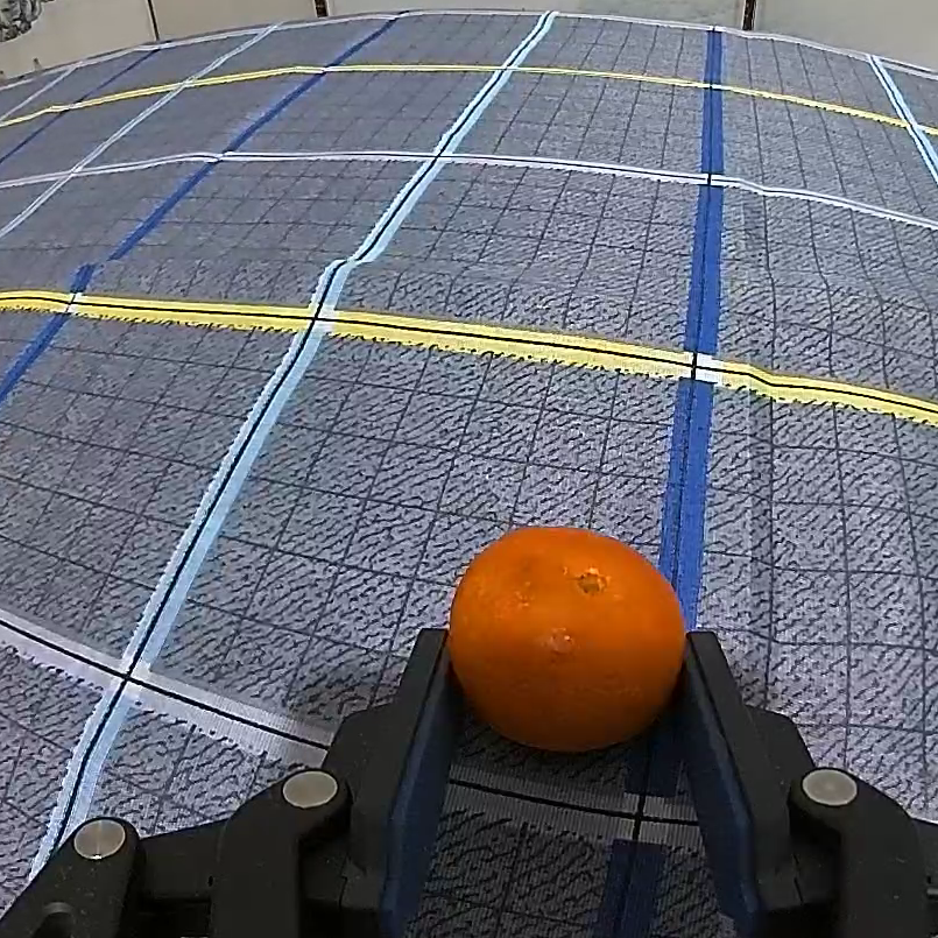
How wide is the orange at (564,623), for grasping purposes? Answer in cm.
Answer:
Something like 3.5 centimeters.
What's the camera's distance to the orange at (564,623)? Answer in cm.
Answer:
10.0 centimeters, roughly.
